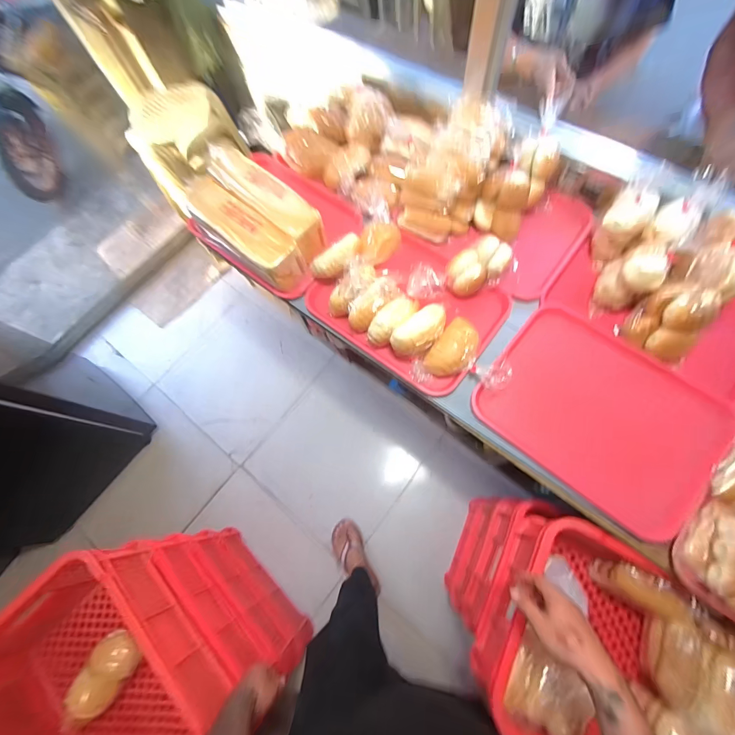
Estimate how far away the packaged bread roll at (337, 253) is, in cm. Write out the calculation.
Endpoints: (313, 276), (359, 240)
Real size ≈ 13.4 cm
Size in the image = √((359 - 313)² + (276 - 240)²) = 58 px
Focal length ≈ 340 px
Depth = focal length × real size / size in the image = 340 × 13.4 / 58 = 78.6 cm
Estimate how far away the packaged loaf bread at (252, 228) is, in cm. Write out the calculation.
Endpoints: (188, 191), (305, 279)
Real size ≈ 35.3 cm
Size in the image = √((305 - 188)² + (279 - 191)²) = 146 px
Depth = focal length × real size / size in the image = 340 × 35.3 / 146 = 82.2 cm
